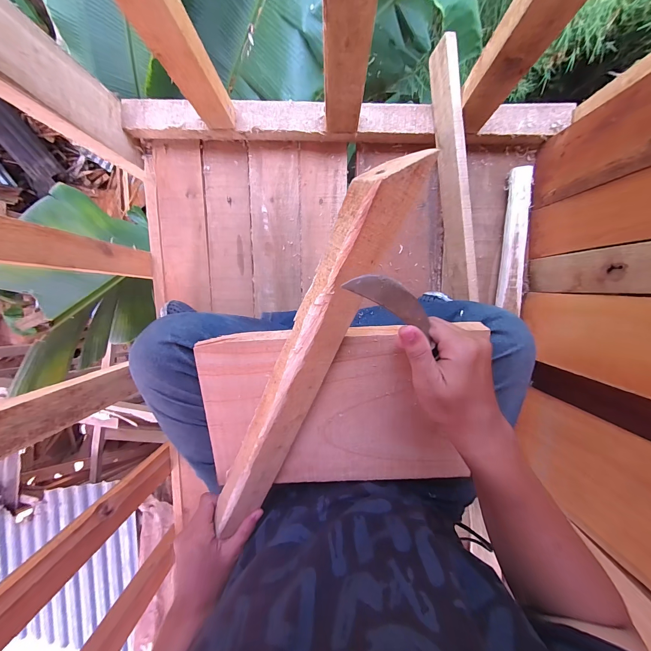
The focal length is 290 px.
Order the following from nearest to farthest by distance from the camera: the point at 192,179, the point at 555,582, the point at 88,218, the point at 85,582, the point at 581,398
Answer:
the point at 555,582 < the point at 581,398 < the point at 192,179 < the point at 88,218 < the point at 85,582

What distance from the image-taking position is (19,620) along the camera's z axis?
0.32 meters

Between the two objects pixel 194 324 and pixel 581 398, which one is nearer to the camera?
pixel 194 324

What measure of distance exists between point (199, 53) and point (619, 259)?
57.8cm

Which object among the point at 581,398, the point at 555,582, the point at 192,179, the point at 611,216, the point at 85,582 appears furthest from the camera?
the point at 85,582

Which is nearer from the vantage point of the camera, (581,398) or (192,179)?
(581,398)

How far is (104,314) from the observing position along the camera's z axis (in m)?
0.87

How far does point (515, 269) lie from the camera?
0.51m

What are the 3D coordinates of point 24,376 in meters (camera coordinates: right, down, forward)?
(-0.597, 0.102, 0.575)

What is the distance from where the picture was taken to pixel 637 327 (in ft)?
1.16

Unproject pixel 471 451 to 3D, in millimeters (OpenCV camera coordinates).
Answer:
(122, 105, 243)

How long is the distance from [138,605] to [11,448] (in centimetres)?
41.5

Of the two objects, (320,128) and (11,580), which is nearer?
(11,580)

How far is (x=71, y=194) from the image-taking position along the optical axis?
870 mm

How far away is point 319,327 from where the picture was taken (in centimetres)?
26.7

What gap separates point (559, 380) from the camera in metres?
0.50

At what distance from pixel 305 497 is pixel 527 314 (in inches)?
19.46

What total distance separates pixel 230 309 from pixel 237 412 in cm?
27.5

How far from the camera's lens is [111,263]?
1.510 ft

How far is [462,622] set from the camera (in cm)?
20.7

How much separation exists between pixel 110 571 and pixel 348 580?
2.04 meters

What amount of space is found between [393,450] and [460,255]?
0.32 meters

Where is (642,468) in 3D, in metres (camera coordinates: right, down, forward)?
(0.379, 0.171, 0.346)
